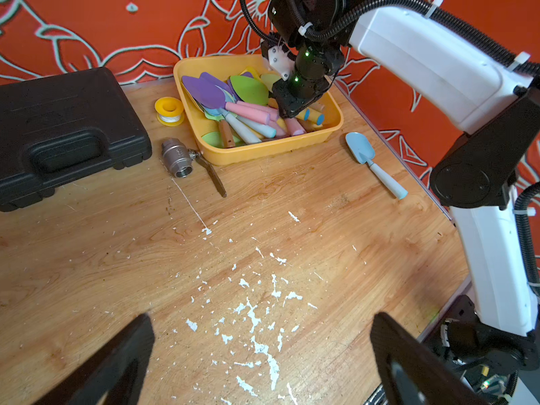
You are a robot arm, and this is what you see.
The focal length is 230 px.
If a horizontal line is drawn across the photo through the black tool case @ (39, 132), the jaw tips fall below it.
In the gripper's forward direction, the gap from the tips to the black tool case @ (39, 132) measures 29.0 cm.
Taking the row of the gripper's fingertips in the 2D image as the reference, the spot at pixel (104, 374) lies below it.
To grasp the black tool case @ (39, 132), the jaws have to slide left.
